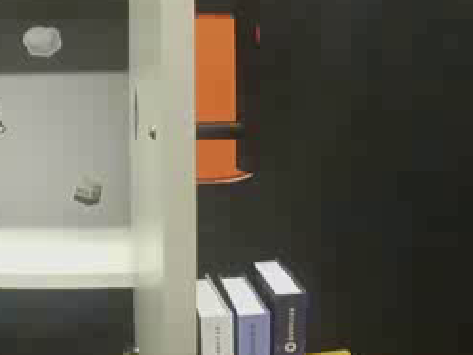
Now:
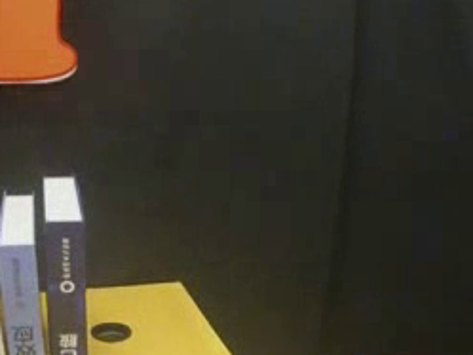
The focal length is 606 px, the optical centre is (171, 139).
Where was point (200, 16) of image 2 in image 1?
[363, 113]
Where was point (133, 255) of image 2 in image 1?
[311, 326]
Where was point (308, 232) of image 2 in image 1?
[461, 298]
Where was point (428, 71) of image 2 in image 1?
out of view
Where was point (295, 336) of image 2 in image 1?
out of view
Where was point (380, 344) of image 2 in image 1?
out of view
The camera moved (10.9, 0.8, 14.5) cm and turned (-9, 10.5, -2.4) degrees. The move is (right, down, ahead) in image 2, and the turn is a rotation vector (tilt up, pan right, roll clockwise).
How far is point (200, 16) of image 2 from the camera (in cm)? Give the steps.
Match in image 1: (363, 113)
Lens distortion: too large to triangulate
Estimated depth ≈ 92.6 cm
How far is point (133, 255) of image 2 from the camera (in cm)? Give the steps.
Match in image 1: (311, 326)
Lens distortion: too large to triangulate
Estimated depth ≈ 99.6 cm
